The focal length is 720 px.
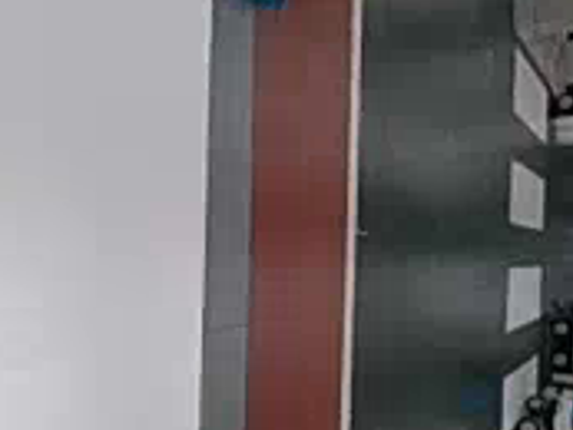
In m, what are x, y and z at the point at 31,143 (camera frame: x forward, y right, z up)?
(0.394, -0.144, 0.041)

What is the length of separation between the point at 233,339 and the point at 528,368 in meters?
5.550

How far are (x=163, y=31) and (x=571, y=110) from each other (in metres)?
9.010

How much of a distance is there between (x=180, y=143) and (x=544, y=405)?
24.276ft

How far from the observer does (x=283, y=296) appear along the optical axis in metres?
2.755

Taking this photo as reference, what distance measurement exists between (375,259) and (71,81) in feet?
10.268

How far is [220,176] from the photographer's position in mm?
2331

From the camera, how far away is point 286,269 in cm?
277.5

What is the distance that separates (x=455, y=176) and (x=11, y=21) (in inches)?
179.25

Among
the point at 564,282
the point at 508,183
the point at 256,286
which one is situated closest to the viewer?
the point at 256,286

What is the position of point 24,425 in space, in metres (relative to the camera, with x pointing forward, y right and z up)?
(0.380, -0.147, -0.118)

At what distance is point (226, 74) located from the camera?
7.711 feet

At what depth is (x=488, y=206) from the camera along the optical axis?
18.516 feet

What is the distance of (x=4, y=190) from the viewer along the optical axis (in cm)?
37.6

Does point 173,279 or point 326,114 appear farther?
point 326,114

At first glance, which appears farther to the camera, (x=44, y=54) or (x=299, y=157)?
(x=299, y=157)

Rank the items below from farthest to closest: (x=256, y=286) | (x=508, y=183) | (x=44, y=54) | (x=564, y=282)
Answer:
(x=564, y=282)
(x=508, y=183)
(x=256, y=286)
(x=44, y=54)

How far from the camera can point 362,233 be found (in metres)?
3.340

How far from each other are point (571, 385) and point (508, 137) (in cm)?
368.7

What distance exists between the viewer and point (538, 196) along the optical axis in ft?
25.251

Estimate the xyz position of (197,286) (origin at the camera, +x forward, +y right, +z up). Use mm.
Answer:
(541, -69, -54)

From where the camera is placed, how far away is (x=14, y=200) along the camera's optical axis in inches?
15.04

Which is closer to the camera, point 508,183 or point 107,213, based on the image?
point 107,213
